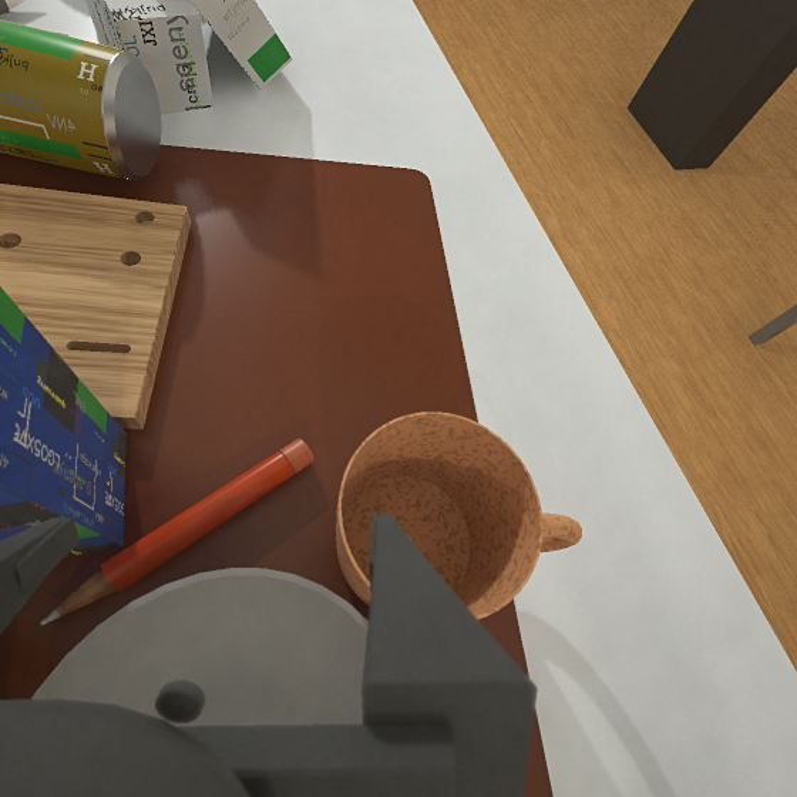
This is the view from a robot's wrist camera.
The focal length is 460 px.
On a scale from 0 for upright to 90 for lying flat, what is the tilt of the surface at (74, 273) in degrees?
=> 90°.
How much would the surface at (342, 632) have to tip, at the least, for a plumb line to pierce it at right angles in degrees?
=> 57°.
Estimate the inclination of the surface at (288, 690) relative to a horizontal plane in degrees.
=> 1°.
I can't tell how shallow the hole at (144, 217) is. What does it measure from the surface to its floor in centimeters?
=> 0.8 cm.
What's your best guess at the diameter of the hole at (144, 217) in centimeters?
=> 1.1 cm.
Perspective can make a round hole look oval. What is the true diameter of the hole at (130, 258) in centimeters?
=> 1.1 cm.
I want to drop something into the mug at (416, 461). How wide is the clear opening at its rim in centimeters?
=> 8.1 cm.
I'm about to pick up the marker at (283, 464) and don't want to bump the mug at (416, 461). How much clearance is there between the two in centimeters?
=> 2.9 cm.
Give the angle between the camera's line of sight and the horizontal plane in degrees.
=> 61°.
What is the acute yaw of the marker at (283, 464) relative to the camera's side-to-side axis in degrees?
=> 40°.
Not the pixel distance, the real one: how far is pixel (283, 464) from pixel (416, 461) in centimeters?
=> 6.9 cm.
